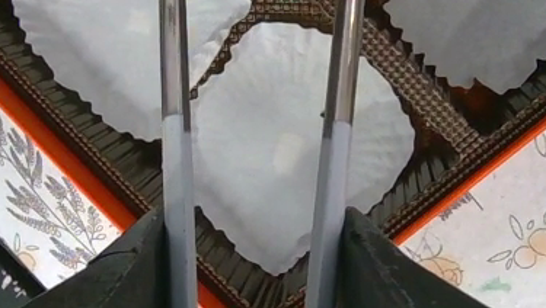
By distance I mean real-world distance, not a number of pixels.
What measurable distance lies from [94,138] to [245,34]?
71 mm

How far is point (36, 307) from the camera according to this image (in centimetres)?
8.7

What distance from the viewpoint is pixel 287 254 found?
0.889 ft

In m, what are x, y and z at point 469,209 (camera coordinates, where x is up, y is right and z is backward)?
(-0.023, 0.080, -0.260)

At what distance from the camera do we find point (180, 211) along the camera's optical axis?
5.14 inches

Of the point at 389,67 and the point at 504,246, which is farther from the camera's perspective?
the point at 504,246

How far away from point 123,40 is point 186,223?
150mm

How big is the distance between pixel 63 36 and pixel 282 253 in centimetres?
12.9

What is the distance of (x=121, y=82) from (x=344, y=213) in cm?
15.8

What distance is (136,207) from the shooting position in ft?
0.776

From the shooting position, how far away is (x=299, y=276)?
253 millimetres

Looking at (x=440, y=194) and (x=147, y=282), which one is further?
(x=440, y=194)

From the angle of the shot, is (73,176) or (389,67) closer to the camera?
(389,67)

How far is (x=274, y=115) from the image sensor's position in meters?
0.257

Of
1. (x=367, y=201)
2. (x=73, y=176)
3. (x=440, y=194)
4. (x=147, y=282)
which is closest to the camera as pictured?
(x=147, y=282)

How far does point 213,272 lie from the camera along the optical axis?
25.0 cm

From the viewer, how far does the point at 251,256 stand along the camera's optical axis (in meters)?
0.274

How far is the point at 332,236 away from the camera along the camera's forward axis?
0.127 metres

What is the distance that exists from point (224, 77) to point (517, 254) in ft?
0.459

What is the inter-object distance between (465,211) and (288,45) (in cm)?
9.9

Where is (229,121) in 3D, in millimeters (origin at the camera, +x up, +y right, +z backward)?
(14, -18, -260)

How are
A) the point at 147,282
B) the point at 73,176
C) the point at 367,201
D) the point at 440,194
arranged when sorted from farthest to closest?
the point at 367,201 > the point at 73,176 > the point at 440,194 > the point at 147,282

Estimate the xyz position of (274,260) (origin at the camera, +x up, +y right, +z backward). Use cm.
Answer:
(-4.6, 0.0, -27.2)
